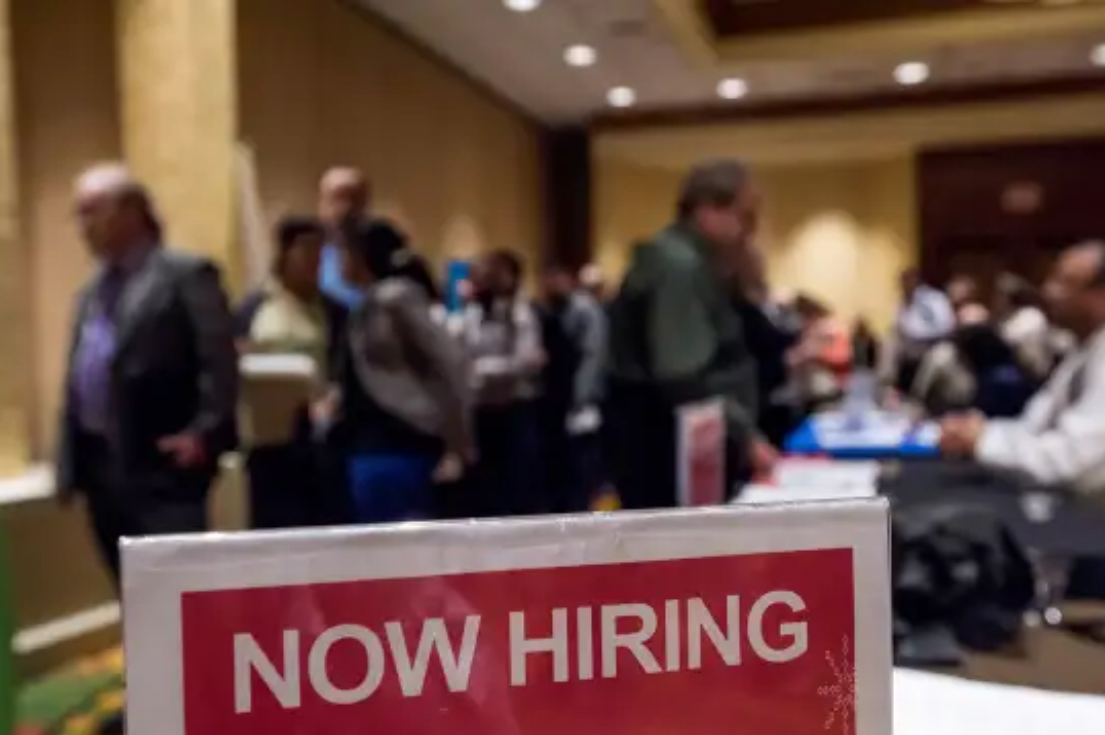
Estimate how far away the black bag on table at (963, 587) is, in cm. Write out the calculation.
Endpoints: (971, 507), (971, 649)
Real span ≈ 15.1 cm
Span in the image = 649 - 507 = 142 px
Focal length ≈ 1210 px
Depth = focal length · real span / span in the image = 1210 · 15.1 / 142 = 128.7 cm
